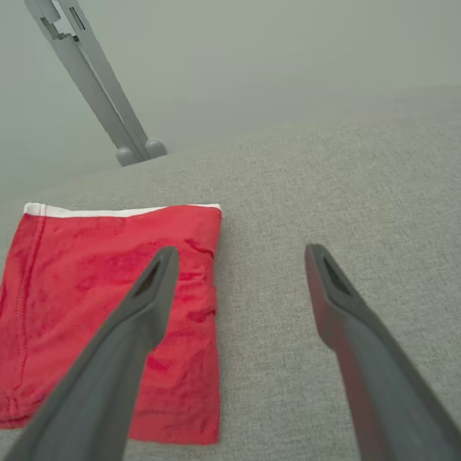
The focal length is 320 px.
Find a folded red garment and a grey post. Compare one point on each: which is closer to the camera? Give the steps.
Folded red garment: at (75, 307), depth: about 22.0 cm
Grey post: at (95, 76), depth: about 58.9 cm
Compare the depths: 22.0 < 58.9
Closer: folded red garment
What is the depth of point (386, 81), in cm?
62.1
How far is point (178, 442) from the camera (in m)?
0.180
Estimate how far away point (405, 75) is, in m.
0.613
